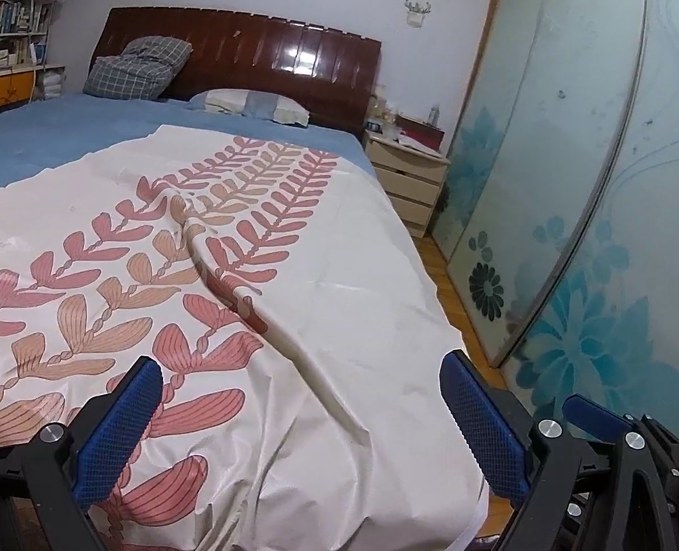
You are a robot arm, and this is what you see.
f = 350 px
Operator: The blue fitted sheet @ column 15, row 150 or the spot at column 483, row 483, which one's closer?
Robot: spot at column 483, row 483
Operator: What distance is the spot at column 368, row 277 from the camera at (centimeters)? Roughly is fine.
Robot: 50
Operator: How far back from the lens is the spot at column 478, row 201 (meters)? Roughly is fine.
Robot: 1.66
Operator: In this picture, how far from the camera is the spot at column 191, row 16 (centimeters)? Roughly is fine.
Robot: 161
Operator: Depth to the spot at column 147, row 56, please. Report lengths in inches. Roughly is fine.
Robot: 58
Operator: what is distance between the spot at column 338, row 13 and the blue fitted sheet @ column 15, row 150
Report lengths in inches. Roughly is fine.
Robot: 76
